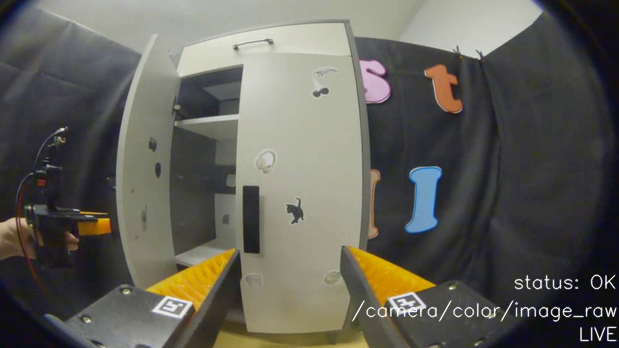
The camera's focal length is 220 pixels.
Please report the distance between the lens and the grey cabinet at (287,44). 45.6 cm
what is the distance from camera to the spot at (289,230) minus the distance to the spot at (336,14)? -119.2 cm
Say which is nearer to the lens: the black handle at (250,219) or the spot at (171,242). The black handle at (250,219)
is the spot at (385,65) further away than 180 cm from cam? No
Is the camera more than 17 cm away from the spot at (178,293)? No
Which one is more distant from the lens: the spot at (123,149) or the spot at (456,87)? The spot at (456,87)
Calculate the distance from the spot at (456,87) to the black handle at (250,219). 108.8 cm
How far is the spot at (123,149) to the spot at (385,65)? 100.0 cm
